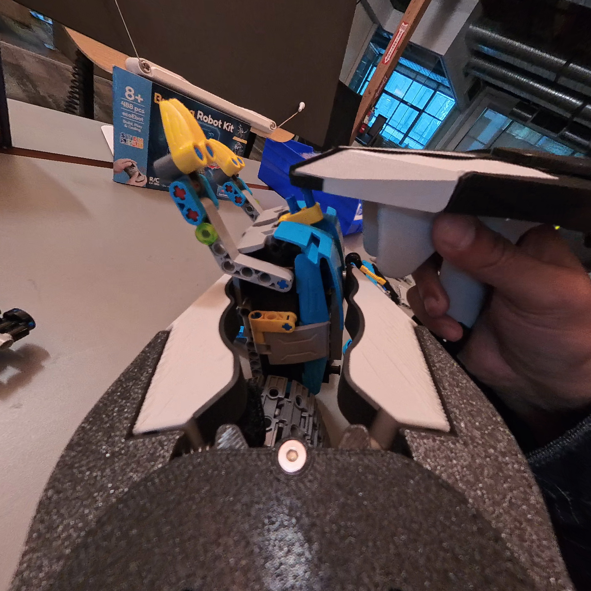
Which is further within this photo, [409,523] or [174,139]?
[174,139]

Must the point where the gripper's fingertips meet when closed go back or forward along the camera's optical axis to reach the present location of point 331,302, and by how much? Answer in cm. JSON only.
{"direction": "back", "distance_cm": 2.6}

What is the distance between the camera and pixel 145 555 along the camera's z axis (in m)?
0.039

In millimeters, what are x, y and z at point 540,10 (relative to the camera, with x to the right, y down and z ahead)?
(3244, -3765, 3281)

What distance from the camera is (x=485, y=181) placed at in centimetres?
9.0

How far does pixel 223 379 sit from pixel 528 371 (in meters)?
0.167

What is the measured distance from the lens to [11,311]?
0.148 meters

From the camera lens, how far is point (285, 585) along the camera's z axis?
0.121 feet

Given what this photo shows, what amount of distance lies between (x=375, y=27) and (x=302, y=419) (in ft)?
22.069

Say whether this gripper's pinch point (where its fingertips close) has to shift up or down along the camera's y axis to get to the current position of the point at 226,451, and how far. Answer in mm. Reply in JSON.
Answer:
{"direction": "down", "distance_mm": 47}

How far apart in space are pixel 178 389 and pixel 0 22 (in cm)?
452.7

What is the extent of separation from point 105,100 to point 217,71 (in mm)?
2813

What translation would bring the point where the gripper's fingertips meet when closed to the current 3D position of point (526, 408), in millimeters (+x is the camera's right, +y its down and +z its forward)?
(148, 87, 6)

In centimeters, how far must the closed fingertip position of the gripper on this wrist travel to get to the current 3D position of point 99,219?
25.8

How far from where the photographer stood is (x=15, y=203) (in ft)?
0.784

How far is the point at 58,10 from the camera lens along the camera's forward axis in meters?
0.246

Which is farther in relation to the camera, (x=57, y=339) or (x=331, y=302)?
(x=57, y=339)

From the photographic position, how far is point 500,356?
152 millimetres

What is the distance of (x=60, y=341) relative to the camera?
17.4 cm

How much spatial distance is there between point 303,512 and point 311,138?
0.578 meters

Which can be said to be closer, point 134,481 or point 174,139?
point 134,481

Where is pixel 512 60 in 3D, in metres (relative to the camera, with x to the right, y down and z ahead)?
(3.377, -3.660, 3.866)

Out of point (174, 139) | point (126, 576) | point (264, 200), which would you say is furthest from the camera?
point (264, 200)

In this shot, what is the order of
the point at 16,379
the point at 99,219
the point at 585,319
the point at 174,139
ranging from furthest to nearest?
the point at 99,219 → the point at 16,379 → the point at 585,319 → the point at 174,139

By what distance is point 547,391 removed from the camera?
140 millimetres

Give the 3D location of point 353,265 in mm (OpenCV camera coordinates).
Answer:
(33, -17, 141)

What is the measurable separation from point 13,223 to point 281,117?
0.402 m
